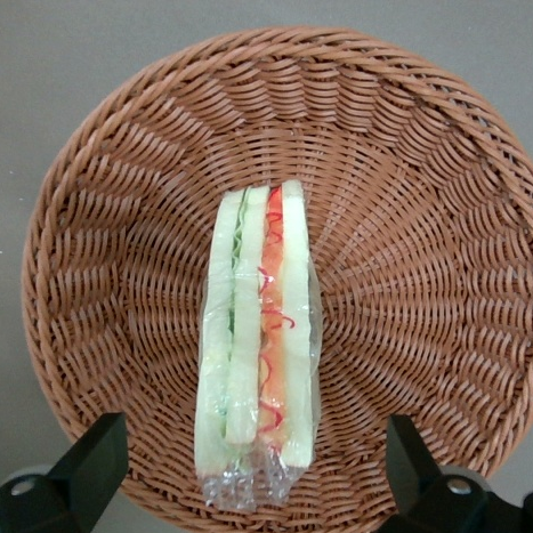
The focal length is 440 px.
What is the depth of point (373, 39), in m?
0.207
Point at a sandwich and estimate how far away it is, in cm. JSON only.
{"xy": [258, 342], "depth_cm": 19.3}
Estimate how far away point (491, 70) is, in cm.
26.2
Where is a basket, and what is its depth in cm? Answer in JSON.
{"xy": [438, 285], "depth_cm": 27.2}
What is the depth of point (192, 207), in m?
0.268
